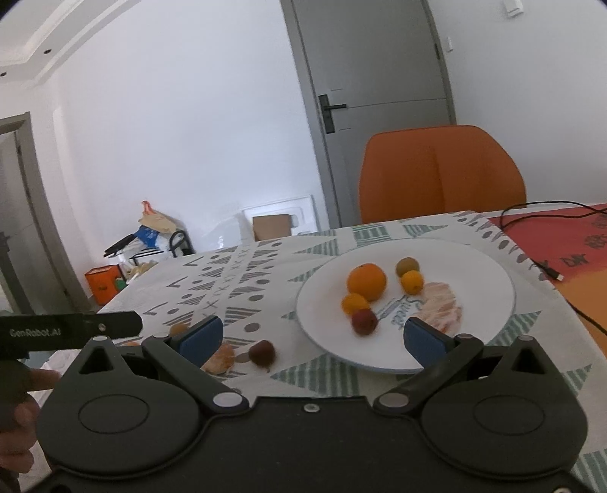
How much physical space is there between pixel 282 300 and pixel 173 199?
1787 mm

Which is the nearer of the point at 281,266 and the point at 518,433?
the point at 518,433

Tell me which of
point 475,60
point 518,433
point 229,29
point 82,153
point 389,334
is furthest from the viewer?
point 82,153

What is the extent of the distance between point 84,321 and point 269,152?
163.5cm

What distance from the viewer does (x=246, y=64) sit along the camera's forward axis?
4.614 feet

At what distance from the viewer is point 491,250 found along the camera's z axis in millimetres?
321

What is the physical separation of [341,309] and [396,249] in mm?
105

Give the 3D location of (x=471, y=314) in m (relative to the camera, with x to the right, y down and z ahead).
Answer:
(0.141, 0.056, 0.218)

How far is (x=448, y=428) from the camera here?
0.044 metres

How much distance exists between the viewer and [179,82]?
4.798ft

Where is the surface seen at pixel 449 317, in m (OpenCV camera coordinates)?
(0.114, 0.055, 0.211)

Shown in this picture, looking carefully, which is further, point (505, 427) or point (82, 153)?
point (82, 153)

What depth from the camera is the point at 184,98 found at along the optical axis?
150.8cm

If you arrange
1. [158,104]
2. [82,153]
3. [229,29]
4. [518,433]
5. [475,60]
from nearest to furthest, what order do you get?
1. [518,433]
2. [475,60]
3. [229,29]
4. [158,104]
5. [82,153]

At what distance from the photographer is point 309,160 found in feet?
5.332

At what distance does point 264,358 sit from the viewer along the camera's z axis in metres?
0.238

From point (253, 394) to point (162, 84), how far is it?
2.008m

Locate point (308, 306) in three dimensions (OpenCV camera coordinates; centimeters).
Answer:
(-0.3, 5.2, 26.3)

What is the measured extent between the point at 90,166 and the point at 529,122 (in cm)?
282.4

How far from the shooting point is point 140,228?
67.38 inches

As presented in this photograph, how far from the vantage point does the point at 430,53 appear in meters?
1.264

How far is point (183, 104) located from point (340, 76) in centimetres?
100.6

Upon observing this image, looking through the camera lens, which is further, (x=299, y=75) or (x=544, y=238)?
(x=299, y=75)
